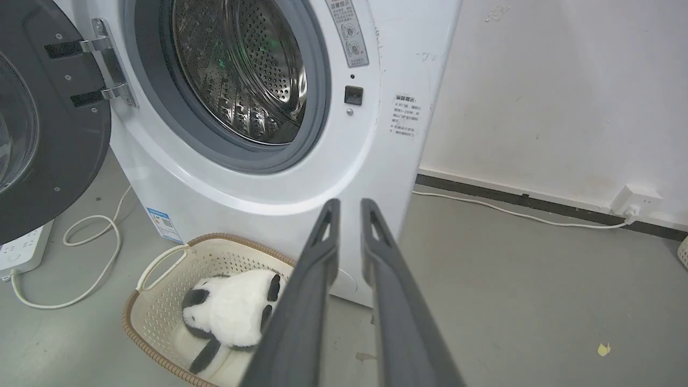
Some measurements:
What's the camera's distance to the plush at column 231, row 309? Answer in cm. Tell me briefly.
Roughly 47.3 centimeters.
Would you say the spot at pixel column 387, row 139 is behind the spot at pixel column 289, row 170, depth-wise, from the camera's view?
no
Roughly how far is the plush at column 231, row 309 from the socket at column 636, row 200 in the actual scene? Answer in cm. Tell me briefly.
Best guess: 111.8 centimeters.
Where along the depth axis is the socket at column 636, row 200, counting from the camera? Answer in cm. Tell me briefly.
About 73.2 centimeters.
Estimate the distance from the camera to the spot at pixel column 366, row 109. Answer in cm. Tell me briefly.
Depth: 33.0 centimeters.
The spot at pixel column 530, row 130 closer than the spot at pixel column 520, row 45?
no
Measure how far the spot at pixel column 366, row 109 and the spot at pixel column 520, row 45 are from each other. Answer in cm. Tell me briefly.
Close to 59.6 centimeters.
